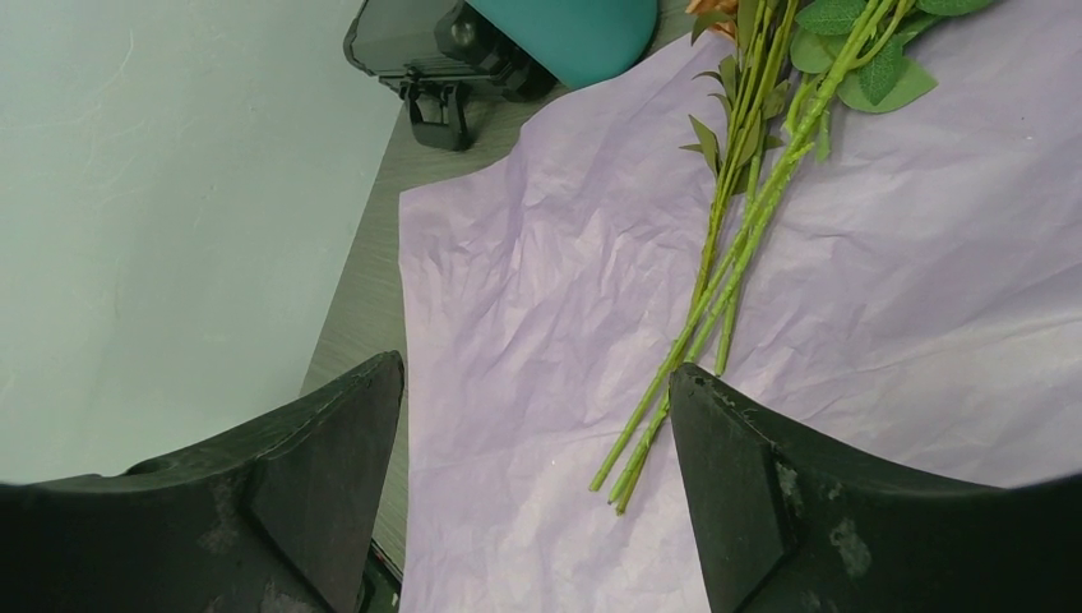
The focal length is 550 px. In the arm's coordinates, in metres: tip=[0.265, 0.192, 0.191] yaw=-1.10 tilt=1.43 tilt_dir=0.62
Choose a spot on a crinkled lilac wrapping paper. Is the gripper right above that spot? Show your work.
Crinkled lilac wrapping paper: pixel (911, 331)
Going straight down, the gripper lands at: (803, 465)
Error right in the image ≈ 0.060 m
Error up in the image ≈ 0.046 m
Image right, in the arm's axes = (cos(yaw), sin(yaw)) = (cos(-1.10), sin(-1.10)) = (0.454, -0.891)
Image up, in the arm's axes = (-sin(yaw), cos(yaw)) = (0.891, 0.454)
Move = error right * image right + error up * image up = 0.060 * (0.454, -0.891) + 0.046 * (0.891, 0.454) = (0.068, -0.033) m
Target = tip + move = (0.265, 0.192) + (0.068, -0.033) = (0.333, 0.159) m
Length of the move = sqrt(0.068^2 + (-0.033)^2) = 0.076 m
Lined up (within 0.02 m)? 0.076 >= 0.02, so no
